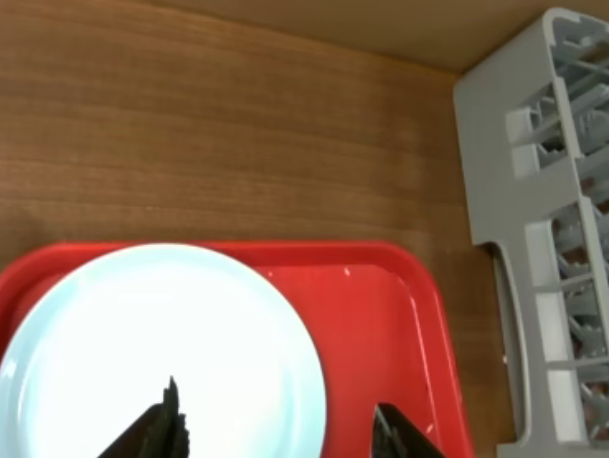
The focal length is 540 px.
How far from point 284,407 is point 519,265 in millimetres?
200

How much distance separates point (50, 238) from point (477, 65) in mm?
370

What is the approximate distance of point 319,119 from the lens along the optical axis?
1.409 ft

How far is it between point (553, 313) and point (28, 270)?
337mm

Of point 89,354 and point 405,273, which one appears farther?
point 405,273

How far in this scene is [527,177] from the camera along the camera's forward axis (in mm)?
402

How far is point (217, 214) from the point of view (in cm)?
36.9

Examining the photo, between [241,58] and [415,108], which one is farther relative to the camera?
[415,108]

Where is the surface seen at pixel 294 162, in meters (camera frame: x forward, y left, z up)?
(0.407, 0.008, 0.050)

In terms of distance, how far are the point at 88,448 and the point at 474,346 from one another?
28.0cm

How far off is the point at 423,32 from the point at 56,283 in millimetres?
348

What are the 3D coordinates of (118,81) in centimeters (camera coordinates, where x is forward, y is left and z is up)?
(37.4, 13.2, 10.4)

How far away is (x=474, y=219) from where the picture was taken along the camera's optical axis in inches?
17.53

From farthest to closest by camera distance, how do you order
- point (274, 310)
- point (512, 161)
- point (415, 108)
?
point (415, 108) → point (512, 161) → point (274, 310)

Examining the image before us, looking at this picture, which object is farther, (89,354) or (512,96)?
(512,96)

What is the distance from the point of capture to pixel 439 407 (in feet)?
1.23

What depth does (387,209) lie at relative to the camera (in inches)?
16.74

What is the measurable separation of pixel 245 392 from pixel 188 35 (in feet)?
0.88

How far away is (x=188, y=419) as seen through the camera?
1.019 feet

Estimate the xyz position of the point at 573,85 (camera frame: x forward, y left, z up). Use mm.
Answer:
(511, -250, 133)

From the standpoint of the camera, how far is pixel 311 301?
1.208ft

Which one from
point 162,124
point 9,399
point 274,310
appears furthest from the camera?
point 162,124

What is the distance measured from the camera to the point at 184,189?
1.198 feet
